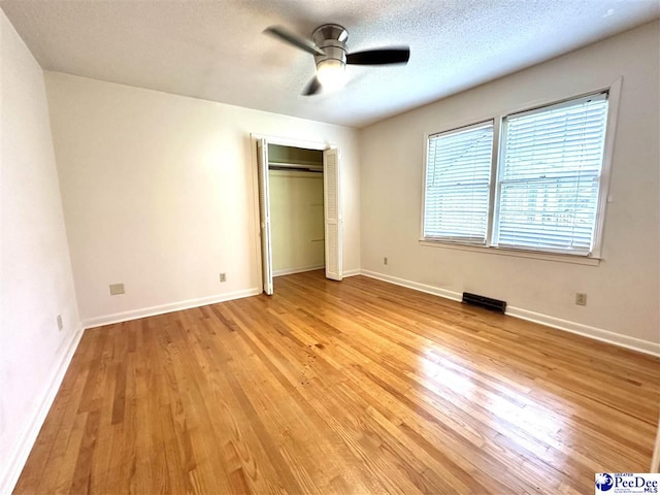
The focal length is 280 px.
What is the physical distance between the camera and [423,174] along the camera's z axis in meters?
3.81

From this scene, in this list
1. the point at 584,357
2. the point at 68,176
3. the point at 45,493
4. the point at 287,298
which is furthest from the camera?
the point at 287,298

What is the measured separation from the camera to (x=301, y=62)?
2.47 metres

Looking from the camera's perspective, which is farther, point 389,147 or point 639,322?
point 389,147

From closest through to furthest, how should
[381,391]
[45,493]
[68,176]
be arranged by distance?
[45,493], [381,391], [68,176]

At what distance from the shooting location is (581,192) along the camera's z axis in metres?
2.48

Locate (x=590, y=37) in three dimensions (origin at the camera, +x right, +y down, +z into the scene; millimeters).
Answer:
(2065, -1664, 2221)

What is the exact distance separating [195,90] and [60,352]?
274cm

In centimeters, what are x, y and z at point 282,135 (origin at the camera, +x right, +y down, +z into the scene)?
(-67, -156, 391)

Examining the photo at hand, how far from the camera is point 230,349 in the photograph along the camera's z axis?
2402 mm

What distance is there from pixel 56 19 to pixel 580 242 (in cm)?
439

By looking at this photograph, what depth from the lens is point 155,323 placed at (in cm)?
297

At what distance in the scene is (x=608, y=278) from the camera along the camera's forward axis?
2381 millimetres

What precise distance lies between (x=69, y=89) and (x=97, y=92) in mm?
206

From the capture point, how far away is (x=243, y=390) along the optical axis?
6.08 ft

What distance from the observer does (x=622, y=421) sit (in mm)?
1526

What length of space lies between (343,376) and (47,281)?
2.31 meters

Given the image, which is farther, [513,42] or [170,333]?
[170,333]

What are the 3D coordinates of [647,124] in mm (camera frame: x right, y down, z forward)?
(2404, -934, 2123)

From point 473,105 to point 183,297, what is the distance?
407cm

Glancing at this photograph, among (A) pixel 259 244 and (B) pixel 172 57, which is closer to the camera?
(B) pixel 172 57

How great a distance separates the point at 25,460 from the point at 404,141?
4463 millimetres

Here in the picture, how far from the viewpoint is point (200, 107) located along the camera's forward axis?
3318mm
